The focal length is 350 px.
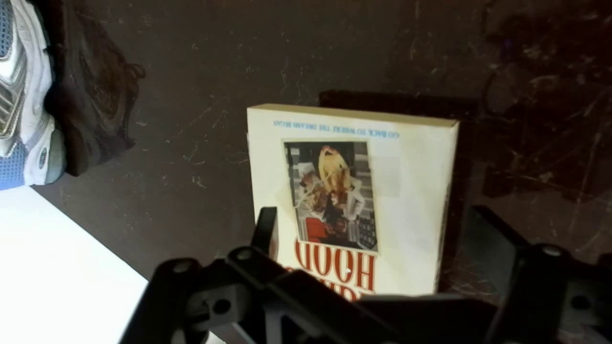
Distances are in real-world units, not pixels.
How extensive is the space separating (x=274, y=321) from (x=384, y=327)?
33 millimetres

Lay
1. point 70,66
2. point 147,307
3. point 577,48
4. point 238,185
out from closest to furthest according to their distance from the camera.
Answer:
point 147,307 → point 577,48 → point 238,185 → point 70,66

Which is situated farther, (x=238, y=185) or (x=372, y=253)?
(x=238, y=185)

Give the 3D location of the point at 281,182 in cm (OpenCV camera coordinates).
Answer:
(-1.5, 0.5, 19.5)

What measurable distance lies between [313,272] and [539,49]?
155 mm

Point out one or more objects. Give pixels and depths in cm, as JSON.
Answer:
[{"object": "beige book", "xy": [352, 198], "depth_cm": 17.5}]

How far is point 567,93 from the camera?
15.3cm

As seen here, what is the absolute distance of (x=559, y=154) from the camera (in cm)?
16.2

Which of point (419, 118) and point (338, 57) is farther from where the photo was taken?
point (338, 57)

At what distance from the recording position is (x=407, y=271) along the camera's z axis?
174mm

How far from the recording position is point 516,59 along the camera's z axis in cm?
15.9

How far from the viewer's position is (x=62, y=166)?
1.396 feet

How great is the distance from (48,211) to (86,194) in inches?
12.19

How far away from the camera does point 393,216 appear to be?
6.60 inches

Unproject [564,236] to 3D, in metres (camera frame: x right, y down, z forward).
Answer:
(0.125, 0.030, 0.171)

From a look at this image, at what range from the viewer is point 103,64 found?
33.4 cm

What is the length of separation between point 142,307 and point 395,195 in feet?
0.372

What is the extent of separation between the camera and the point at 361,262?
0.185 m
